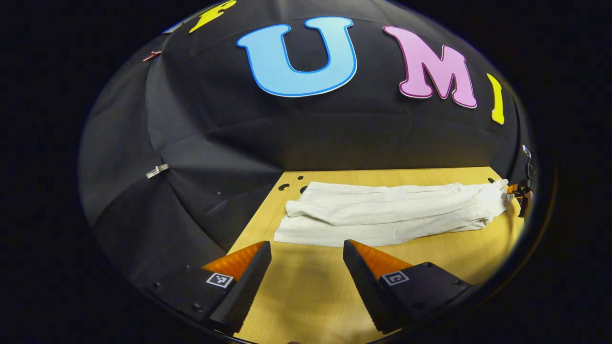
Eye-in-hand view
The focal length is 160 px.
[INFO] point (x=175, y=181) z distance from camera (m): 0.490
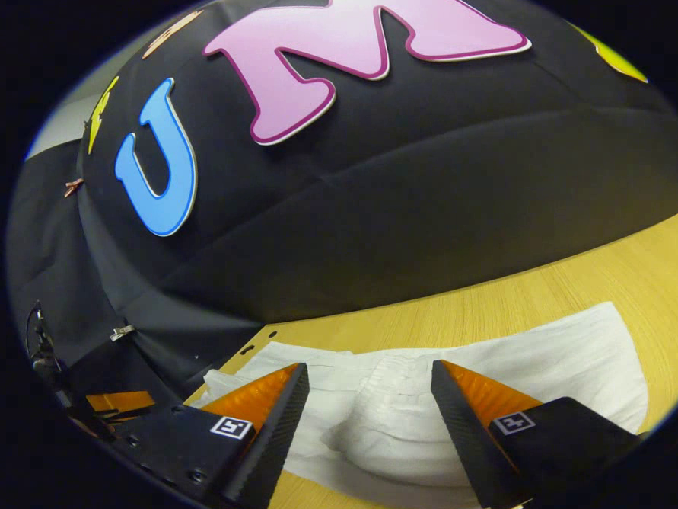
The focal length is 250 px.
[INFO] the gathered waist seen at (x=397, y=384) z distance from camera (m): 0.222
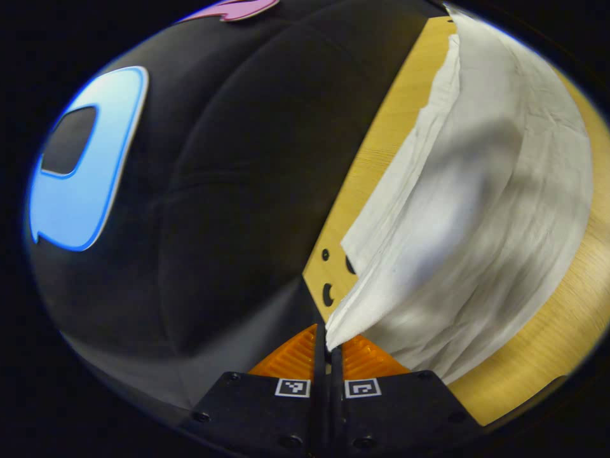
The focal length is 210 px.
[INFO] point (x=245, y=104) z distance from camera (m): 0.217
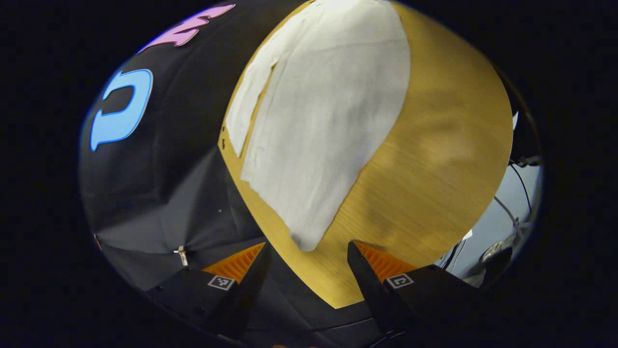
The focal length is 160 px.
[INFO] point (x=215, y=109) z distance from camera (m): 0.510
